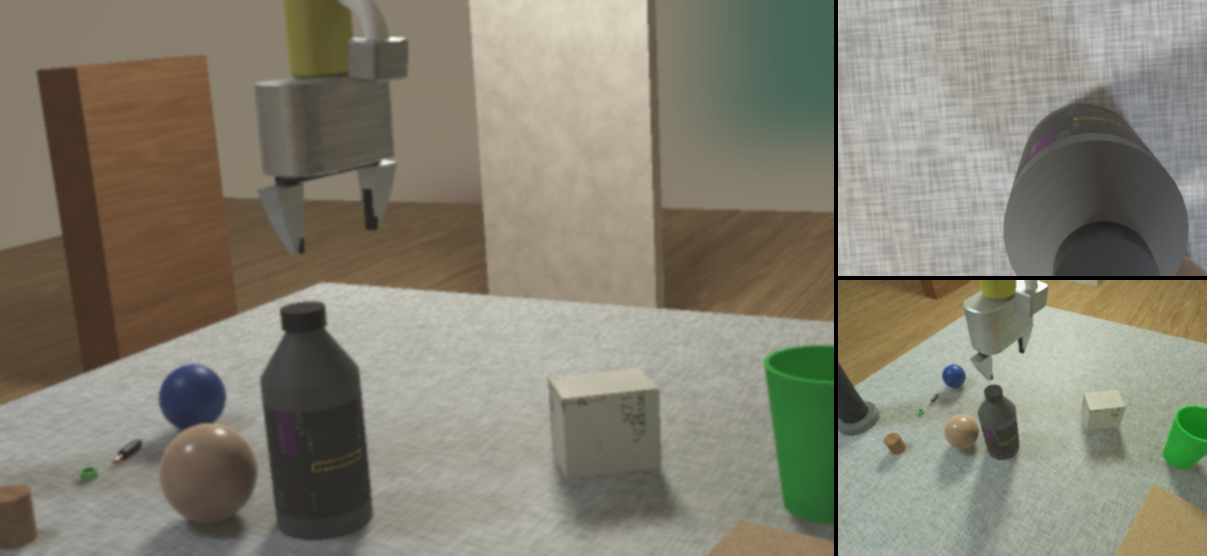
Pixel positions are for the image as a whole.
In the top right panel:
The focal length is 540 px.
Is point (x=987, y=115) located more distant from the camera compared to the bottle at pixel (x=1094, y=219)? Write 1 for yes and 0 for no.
1
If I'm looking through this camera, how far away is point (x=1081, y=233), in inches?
Around 6.1 in.
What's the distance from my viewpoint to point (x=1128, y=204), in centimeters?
Around 16.8 cm.
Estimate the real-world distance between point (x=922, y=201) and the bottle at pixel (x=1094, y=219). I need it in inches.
Around 6.3 in.
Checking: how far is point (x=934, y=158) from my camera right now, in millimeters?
Around 299 mm.
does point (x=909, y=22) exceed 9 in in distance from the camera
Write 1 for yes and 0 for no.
1
